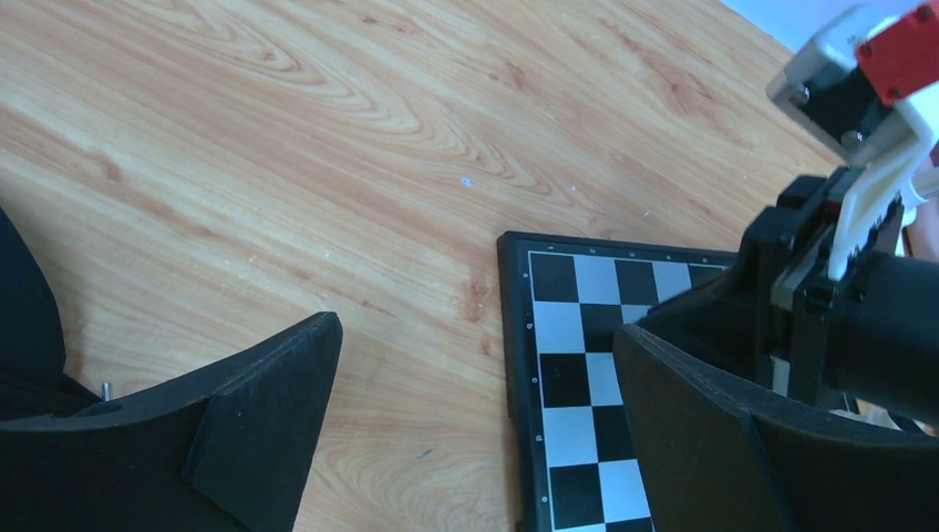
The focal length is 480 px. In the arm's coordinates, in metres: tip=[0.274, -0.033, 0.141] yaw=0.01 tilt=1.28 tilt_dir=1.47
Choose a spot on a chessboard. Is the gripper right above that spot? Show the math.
Chessboard: pixel (581, 285)
Spot straight below the gripper: (396, 387)
Offset right in the picture ~ 0.111 m
Offset up in the picture ~ 0.069 m
Picture right, in the arm's axes = (cos(yaw), sin(yaw)) = (cos(0.01), sin(0.01)) = (1.000, 0.010)
Picture up, in the arm's axes = (-sin(yaw), cos(yaw)) = (-0.010, 1.000)
Move = offset right * picture right + offset up * picture up = 0.111 * (1.000, 0.010) + 0.069 * (-0.010, 1.000) = (0.110, 0.070) m
Goal = tip + move = (0.274, -0.033) + (0.110, 0.070) = (0.384, 0.037) m
Length of the move = sqrt(0.110**2 + 0.070**2) = 0.130 m
Lined up (within 0.02 m)? 0.130 >= 0.02, so no
